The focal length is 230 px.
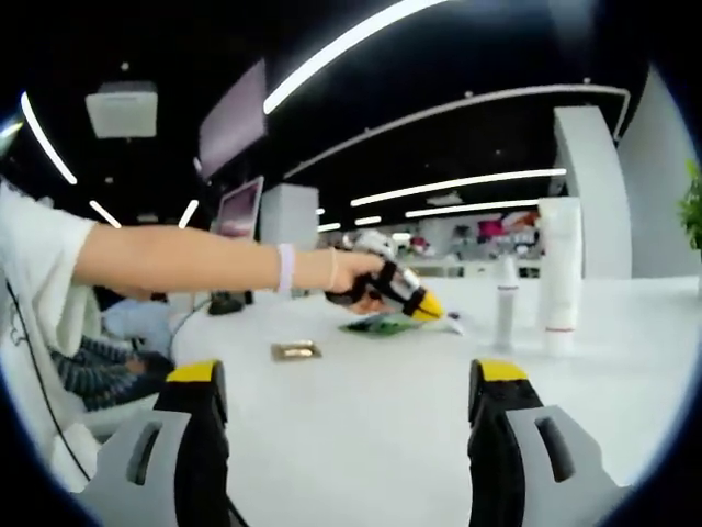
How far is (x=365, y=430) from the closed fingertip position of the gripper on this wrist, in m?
0.071

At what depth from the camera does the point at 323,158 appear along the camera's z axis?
150.85 inches

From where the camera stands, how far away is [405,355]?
10.85 inches

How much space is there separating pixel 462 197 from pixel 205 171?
16.758 ft

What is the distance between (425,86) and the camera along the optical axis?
2001mm

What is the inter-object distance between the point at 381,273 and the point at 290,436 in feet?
0.801

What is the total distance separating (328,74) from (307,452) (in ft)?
9.381

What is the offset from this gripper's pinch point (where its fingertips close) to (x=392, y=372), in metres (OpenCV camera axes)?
(0.036, 0.065, 0.105)

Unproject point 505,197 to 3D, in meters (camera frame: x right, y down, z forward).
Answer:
(3.470, -1.466, 4.185)

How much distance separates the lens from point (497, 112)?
2.116m

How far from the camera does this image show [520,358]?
206 millimetres

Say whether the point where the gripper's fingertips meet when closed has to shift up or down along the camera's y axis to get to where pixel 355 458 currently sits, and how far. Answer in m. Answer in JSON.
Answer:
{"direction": "down", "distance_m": 0.070}

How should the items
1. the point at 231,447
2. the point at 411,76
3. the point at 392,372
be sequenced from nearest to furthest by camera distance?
the point at 231,447, the point at 392,372, the point at 411,76

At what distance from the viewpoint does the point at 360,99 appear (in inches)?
93.92

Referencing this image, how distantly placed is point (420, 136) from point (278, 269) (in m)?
3.639

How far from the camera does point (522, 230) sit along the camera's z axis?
3.934 meters

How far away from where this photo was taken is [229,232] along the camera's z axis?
846 mm

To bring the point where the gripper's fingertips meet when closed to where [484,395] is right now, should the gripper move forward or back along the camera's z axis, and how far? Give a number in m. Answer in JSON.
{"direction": "back", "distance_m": 0.056}

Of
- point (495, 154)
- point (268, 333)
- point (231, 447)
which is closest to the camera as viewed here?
point (231, 447)

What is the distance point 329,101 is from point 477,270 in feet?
8.754

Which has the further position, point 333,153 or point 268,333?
point 333,153

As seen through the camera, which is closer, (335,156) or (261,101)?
(261,101)

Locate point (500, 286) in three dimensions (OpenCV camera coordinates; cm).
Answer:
(18.6, 2.8, 24.2)

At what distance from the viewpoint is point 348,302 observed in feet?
1.133

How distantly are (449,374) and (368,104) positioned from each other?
3128 millimetres

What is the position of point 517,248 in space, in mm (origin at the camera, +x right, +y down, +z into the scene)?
(3555, -304, 3987)

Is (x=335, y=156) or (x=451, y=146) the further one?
(x=335, y=156)
